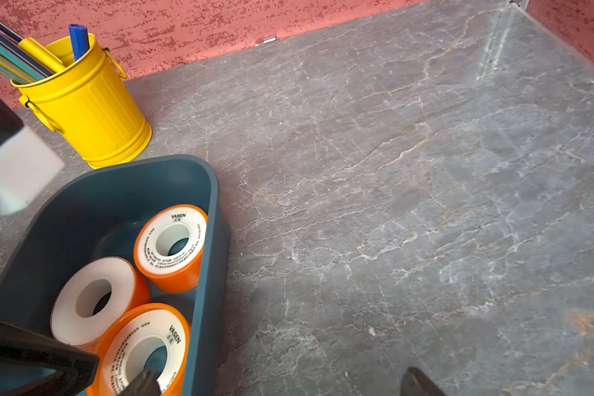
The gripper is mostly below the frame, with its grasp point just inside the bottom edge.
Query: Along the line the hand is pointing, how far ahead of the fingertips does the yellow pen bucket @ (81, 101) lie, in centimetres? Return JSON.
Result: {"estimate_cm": 27}
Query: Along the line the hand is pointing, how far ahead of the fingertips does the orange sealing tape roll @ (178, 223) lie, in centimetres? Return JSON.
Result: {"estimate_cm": 17}
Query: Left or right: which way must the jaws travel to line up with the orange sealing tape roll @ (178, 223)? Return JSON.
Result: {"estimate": "left"}
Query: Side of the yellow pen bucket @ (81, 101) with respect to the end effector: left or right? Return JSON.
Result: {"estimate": "left"}
